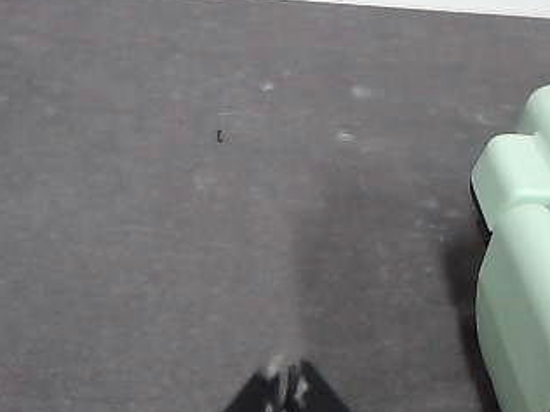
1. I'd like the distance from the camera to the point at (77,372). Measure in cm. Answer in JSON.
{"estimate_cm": 29.2}
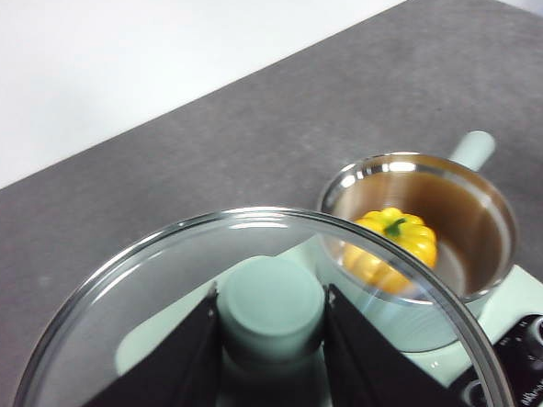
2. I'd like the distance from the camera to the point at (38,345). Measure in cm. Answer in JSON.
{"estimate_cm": 14.4}
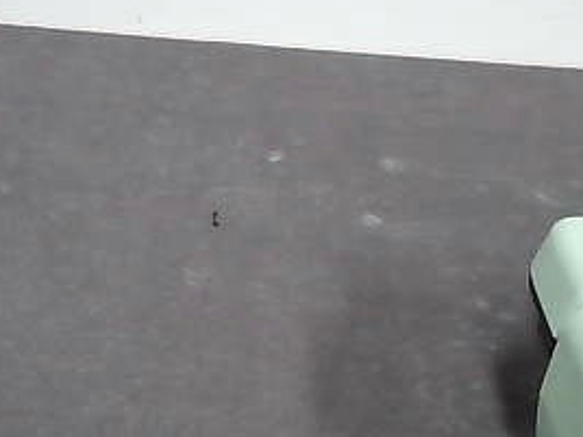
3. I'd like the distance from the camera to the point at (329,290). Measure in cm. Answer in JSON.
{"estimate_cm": 41.3}
